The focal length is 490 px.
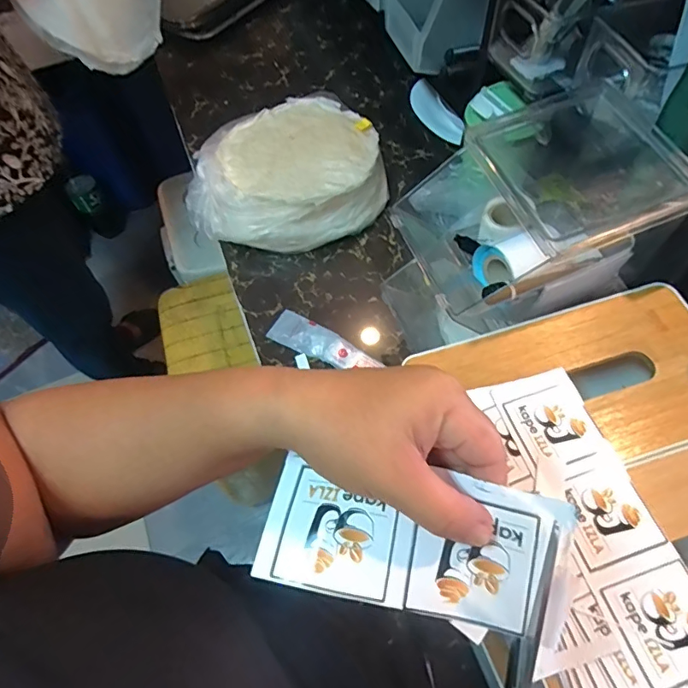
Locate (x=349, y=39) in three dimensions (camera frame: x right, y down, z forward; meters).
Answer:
(0.011, -0.571, 0.914)

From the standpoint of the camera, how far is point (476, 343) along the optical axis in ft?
1.28

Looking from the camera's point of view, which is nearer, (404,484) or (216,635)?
(404,484)

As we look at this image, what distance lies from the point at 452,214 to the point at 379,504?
47.4 centimetres

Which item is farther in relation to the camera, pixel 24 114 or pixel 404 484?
pixel 24 114

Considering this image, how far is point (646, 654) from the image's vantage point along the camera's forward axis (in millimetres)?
273

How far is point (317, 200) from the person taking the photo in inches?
23.34

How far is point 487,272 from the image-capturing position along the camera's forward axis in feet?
1.40

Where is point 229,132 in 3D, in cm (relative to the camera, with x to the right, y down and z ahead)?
(-16.4, -30.3, 70.0)

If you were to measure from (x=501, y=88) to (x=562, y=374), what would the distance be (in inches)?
15.08

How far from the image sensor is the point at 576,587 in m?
0.29

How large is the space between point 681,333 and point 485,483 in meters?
0.28

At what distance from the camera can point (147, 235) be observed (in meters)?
1.84

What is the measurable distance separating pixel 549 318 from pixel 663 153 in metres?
0.14

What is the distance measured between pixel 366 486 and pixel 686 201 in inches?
12.12

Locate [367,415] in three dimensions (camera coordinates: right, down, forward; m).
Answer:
(0.010, 0.030, 0.201)

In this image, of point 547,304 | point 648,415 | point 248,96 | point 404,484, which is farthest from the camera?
point 248,96

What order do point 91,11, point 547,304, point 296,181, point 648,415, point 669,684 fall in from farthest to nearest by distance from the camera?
point 91,11
point 296,181
point 547,304
point 648,415
point 669,684

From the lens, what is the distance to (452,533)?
0.20m

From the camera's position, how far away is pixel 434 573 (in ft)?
0.71

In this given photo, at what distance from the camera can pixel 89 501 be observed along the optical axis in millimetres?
253

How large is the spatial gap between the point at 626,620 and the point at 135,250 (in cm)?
186.6

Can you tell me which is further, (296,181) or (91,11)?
(91,11)
